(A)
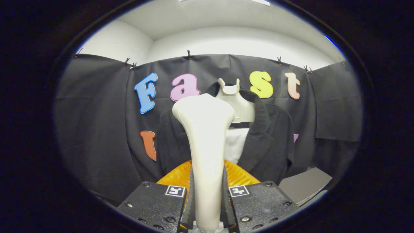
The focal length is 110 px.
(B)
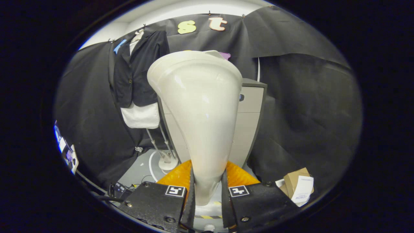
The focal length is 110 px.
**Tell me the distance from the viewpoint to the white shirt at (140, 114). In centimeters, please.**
20.9 centimeters

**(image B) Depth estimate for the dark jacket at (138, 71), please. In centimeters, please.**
16.9 centimeters

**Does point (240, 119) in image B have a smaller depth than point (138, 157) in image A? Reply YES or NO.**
YES

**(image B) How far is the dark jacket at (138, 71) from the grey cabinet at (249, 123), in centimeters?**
27.1 centimeters

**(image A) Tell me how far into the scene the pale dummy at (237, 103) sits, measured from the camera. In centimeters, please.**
26.5 centimeters

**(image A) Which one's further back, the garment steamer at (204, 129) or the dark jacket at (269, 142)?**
the dark jacket

